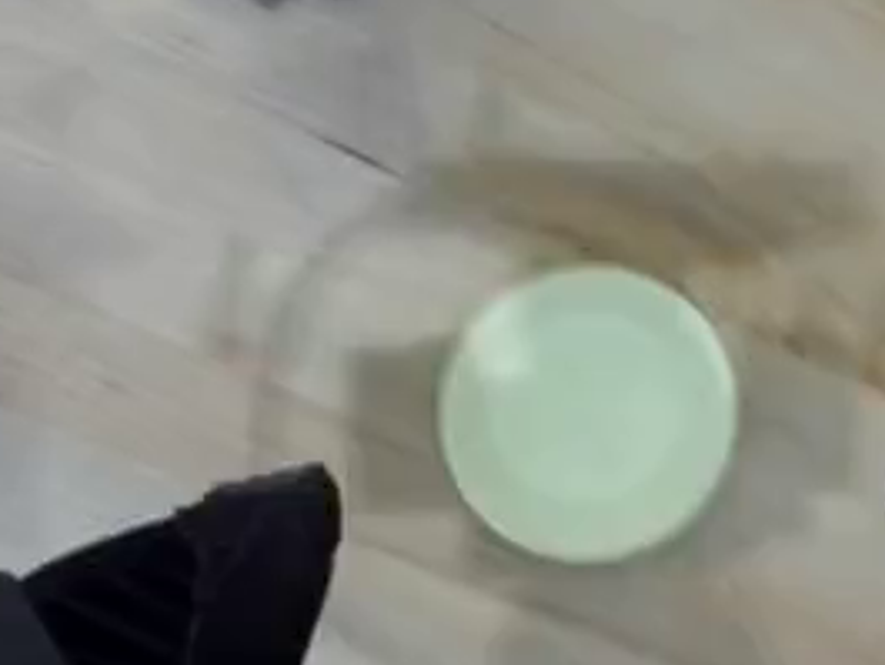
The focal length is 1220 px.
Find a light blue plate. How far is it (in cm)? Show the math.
Pixel: (586, 382)
Edges: (442, 416), (736, 416)
Size in pixels = 736 − 442 = 294 px
Physical size ≈ 11.3 cm
Distance = focal length × physical size / size in pixels = 1220 × 11.3 / 294 = 46.9 cm
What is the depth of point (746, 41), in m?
0.468
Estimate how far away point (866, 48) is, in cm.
47.7
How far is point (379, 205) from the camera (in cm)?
45.2
